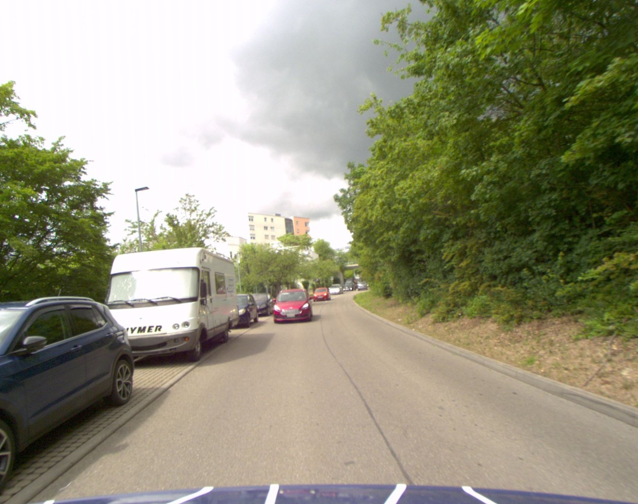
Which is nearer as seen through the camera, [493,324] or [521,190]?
[521,190]

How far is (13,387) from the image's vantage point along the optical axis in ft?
9.30

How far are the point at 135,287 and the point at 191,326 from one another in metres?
1.61

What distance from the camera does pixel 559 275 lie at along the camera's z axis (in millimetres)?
7332

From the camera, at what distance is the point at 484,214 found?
26.4ft

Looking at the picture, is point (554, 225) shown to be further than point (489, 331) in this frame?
No

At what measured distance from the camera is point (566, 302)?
7237 mm

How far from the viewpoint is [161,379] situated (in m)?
6.92

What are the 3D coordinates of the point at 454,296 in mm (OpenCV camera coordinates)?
(4060, 1423, 11995)

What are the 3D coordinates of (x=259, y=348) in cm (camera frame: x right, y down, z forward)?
(-186, 293, 1093)

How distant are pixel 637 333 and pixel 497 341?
2.81m

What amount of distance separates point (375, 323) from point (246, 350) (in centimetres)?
726

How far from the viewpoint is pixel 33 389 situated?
10.0 ft

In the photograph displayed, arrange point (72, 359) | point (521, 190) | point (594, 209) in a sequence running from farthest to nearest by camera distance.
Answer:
point (521, 190)
point (594, 209)
point (72, 359)

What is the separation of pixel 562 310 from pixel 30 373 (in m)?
8.21

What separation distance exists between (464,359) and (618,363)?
2849 millimetres

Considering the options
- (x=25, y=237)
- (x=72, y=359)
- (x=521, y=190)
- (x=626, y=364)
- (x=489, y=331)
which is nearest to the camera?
(x=72, y=359)

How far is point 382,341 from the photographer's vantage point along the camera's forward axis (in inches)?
450

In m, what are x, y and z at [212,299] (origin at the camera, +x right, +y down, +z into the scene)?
(-2.85, 1.26, 9.55)

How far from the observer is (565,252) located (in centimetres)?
761

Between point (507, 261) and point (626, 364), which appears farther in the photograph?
point (507, 261)

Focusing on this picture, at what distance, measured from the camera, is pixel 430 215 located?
12426mm

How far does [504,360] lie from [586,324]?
1354mm
